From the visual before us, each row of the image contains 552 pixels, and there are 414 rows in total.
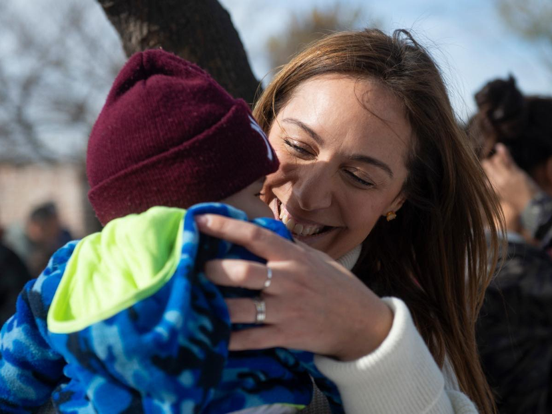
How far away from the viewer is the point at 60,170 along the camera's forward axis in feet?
59.6

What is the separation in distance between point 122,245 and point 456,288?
1.38 metres

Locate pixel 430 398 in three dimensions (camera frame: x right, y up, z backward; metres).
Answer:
(0.35, -0.43, -1.43)

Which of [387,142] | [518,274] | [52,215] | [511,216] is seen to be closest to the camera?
[387,142]

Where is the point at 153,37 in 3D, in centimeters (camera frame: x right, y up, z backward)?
(-45, 63, -234)

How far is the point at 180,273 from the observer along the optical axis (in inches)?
47.1

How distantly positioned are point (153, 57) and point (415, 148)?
1014 mm

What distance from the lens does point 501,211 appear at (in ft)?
7.83

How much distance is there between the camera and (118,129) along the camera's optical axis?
1436 mm

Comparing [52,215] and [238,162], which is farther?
[52,215]

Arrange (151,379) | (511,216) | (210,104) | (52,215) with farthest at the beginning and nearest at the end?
(52,215)
(511,216)
(210,104)
(151,379)

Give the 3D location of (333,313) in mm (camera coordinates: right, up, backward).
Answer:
(127, -232, -1378)

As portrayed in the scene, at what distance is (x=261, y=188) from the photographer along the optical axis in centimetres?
160

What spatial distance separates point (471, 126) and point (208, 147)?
279 cm

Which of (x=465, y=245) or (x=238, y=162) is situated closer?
(x=238, y=162)

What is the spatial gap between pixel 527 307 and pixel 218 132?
7.52 ft

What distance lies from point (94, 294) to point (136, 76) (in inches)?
22.3

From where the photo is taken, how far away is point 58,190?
1802cm

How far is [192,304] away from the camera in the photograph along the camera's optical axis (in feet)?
4.01

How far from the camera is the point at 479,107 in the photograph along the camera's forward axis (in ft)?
13.1

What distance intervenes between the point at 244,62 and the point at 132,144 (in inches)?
47.3

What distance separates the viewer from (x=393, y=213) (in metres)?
2.29
